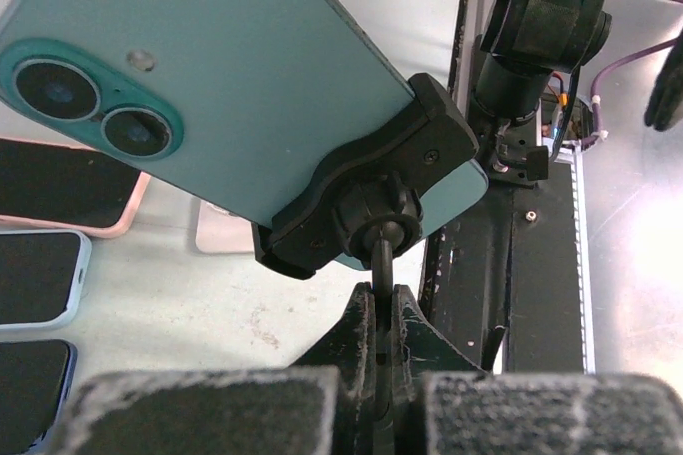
Operator: What's the horizontal offset of the teal phone from the tool tip in this view? I need it in meters.
Robot: About 0.041 m to the left.
Operator: What's the approach-axis offset to the teal phone from the fingertips? I need it in meters.
Robot: About 0.015 m, forward only.
